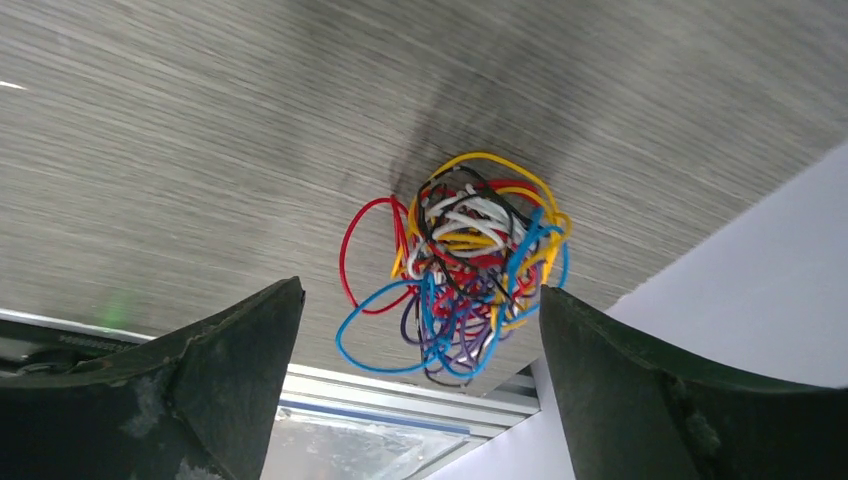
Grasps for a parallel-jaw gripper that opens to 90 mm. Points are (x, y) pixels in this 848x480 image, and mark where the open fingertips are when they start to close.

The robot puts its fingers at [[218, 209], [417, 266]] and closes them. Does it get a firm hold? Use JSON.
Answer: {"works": false, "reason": "finger_hits_object"}

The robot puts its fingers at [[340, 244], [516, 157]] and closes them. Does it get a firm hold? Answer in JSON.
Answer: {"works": true}

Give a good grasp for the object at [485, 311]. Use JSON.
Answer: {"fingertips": [[393, 309], [563, 279]]}

